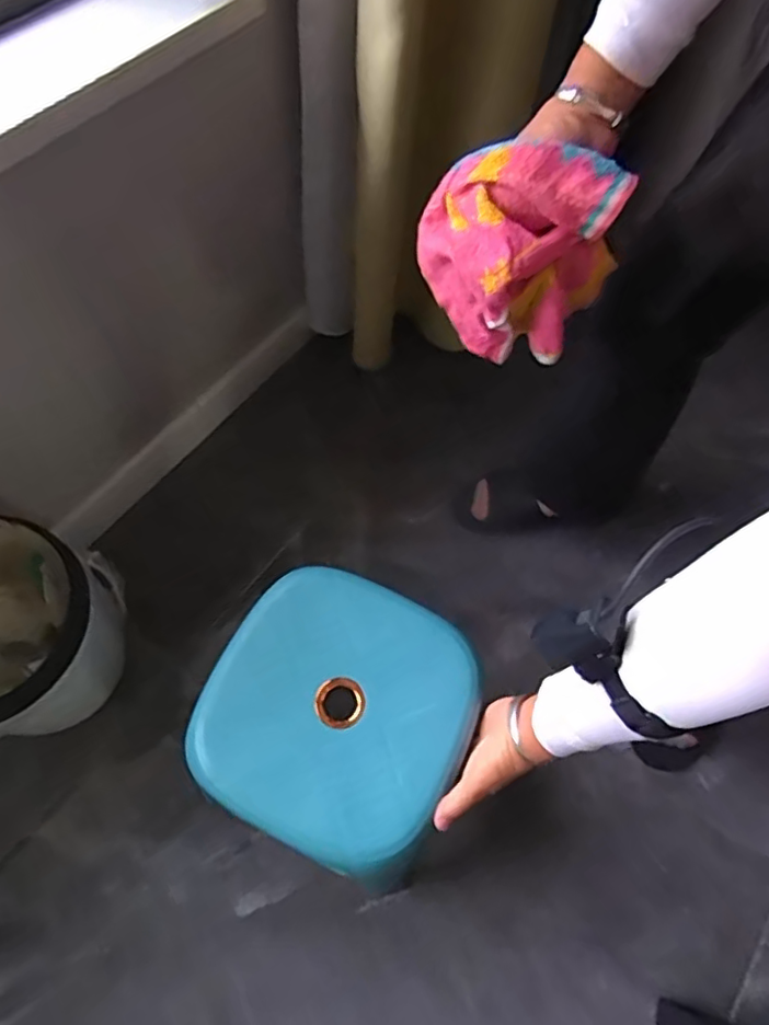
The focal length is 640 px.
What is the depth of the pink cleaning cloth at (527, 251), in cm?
53.1
